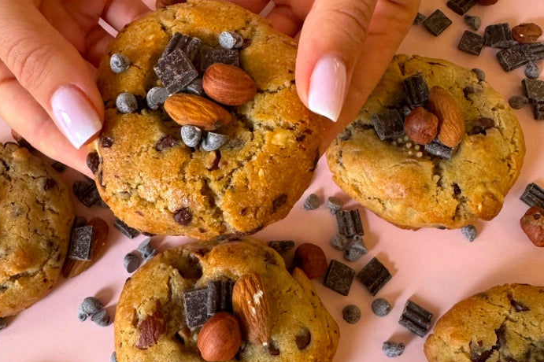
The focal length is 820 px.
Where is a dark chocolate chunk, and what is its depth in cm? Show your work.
Location: (175, 71)
Edges: (171, 51), (180, 90)
Apparent size = sqrt((180 - 171)**2 + (90 - 51)**2) = 40 px
Actual size ~ 1.2 cm
Distance from the camera = focal length * actual size / apparent size = 820 * 1.2 / 40 = 24.6 cm
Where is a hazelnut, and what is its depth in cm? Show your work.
Location: (220, 337)
Edges: (209, 361), (229, 313)
Apparent size = sqrt((229 - 209)**2 + (361 - 313)**2) = 52 px
Actual size ~ 1.7 cm
Distance from the camera = focal length * actual size / apparent size = 820 * 1.7 / 52 = 26.8 cm
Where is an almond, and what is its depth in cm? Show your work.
Location: (252, 308)
Edges: (246, 274), (260, 343)
Apparent size = sqrt((260 - 246)**2 + (343 - 274)**2) = 70 px
Actual size ~ 2.4 cm
Distance from the camera = focal length * actual size / apparent size = 820 * 2.4 / 70 = 28.1 cm
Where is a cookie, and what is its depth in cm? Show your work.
Location: (246, 129)
Edges: (191, 1), (212, 235)
Apparent size = sqrt((212 - 191)**2 + (235 - 1)**2) = 235 px
Actual size ~ 7.4 cm
Distance from the camera = focal length * actual size / apparent size = 820 * 7.4 / 235 = 25.8 cm
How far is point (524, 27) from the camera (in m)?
0.358
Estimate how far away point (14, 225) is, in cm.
31.1
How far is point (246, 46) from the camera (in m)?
0.269
